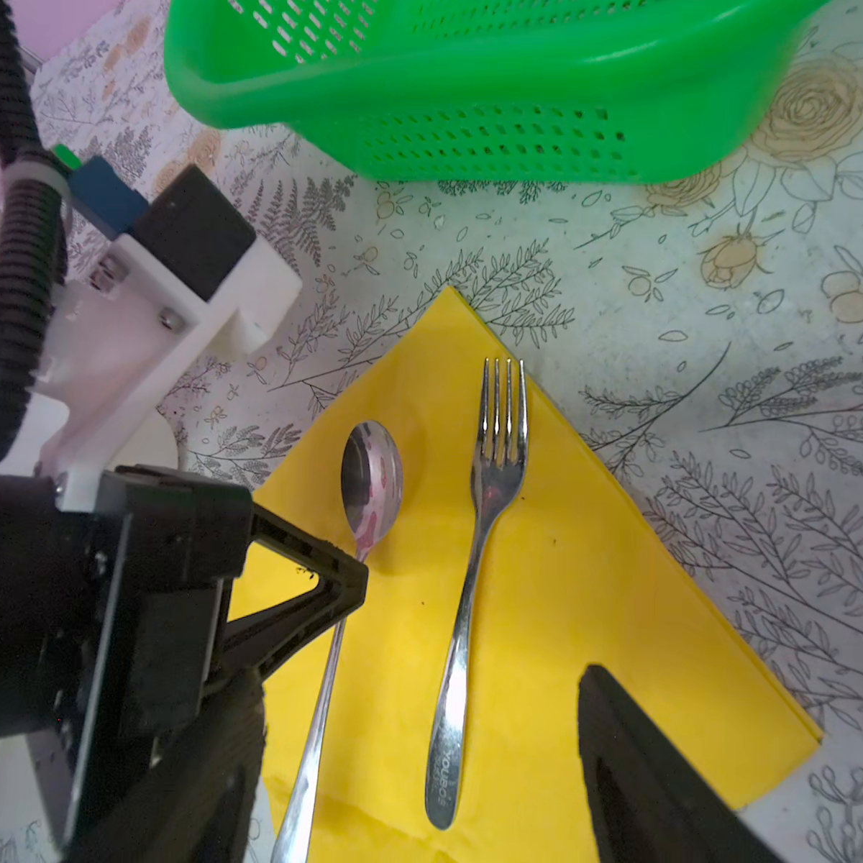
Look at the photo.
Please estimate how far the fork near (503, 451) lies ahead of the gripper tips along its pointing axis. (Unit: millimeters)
108 millimeters

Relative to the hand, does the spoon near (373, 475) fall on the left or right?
left

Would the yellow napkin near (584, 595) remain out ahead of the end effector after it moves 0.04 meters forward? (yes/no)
yes

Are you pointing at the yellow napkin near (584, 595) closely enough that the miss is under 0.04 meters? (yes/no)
no

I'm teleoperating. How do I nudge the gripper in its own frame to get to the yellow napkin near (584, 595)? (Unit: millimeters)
right: 59 millimeters; down: 40 millimeters; forward: 63 millimeters

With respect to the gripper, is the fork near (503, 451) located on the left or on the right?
right

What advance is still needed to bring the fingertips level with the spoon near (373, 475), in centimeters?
10 centimeters

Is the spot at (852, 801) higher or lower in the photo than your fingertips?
lower

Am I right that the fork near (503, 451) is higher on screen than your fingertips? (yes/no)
yes

